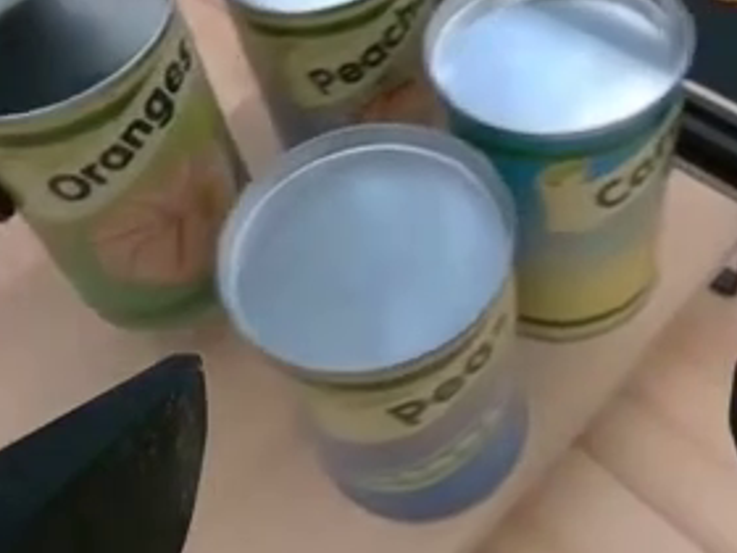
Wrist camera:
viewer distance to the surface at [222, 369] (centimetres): 30
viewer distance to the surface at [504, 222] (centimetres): 19
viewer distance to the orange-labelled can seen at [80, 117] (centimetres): 21
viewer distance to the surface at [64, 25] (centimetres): 22
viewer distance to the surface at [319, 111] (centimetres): 28
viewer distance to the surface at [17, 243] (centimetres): 41
